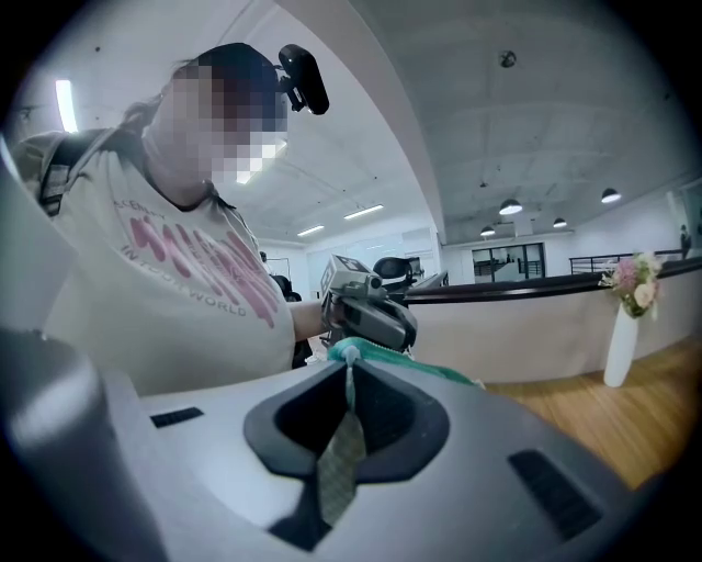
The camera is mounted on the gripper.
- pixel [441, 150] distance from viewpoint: 251.5 centimetres
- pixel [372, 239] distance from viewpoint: 509.8 centimetres
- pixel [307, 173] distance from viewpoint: 317.5 centimetres
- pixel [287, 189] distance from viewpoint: 357.4 centimetres
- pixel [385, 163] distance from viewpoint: 306.8 centimetres
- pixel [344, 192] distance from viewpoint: 403.3 centimetres
